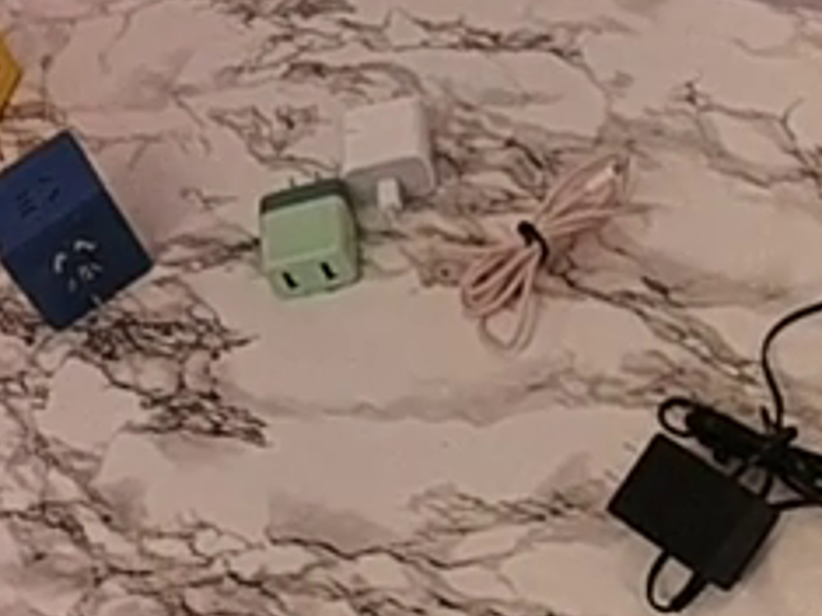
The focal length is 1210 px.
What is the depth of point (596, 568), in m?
0.443
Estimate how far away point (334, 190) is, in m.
0.540
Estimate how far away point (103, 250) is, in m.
0.539
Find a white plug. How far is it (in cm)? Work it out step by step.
Position in the image: (386, 134)
Endpoints: (345, 164), (431, 152)
Apparent size = √((431 − 345)² + (164 − 152)²) = 87 px
Physical size ≈ 4.1 cm
Depth = focal length × physical size / apparent size = 1210 × 4.1 / 87 = 57.0 cm
